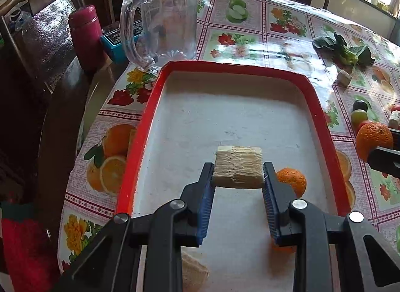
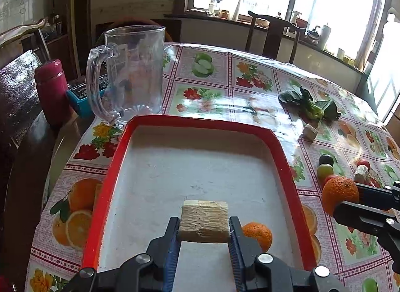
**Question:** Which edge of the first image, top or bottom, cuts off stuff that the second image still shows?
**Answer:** Top

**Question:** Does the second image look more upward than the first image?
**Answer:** Yes

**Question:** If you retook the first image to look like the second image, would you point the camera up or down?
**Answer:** Up

